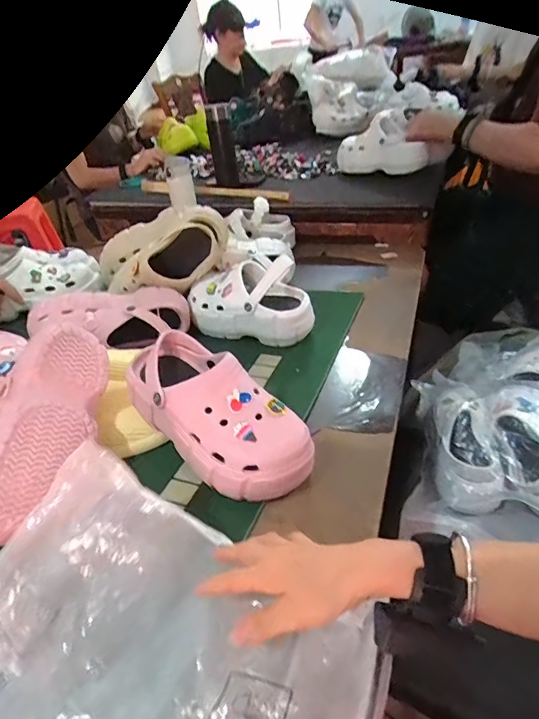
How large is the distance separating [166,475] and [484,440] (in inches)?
20.42

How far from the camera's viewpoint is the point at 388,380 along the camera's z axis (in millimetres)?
665

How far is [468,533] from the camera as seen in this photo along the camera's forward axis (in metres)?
0.690

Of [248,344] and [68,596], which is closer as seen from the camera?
[68,596]

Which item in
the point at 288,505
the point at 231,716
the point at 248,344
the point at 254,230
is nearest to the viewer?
the point at 231,716

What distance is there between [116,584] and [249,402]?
21.7 centimetres

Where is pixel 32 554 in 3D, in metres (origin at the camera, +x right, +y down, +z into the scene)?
(-0.201, 0.165, 0.375)

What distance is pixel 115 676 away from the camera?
0.356 metres

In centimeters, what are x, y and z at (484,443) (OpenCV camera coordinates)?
(35.5, 13.8, 72.9)

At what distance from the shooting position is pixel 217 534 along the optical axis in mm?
443

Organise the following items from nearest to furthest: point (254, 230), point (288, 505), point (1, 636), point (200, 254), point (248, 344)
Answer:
point (1, 636)
point (288, 505)
point (248, 344)
point (200, 254)
point (254, 230)

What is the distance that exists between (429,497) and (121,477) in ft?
1.735

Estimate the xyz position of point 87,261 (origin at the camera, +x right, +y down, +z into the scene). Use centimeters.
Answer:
(-43.0, -23.1, 104.2)

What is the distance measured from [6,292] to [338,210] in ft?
2.527

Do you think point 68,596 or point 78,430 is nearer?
point 68,596

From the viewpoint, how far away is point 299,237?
1.190m

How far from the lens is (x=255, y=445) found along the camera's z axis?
18.74 inches

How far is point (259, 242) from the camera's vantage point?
0.926 metres

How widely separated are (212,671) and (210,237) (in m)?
0.647

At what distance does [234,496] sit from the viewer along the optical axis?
0.495 meters

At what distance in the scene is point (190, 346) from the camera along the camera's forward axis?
578 mm

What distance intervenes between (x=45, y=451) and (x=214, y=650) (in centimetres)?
27.0

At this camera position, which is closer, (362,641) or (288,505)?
(362,641)
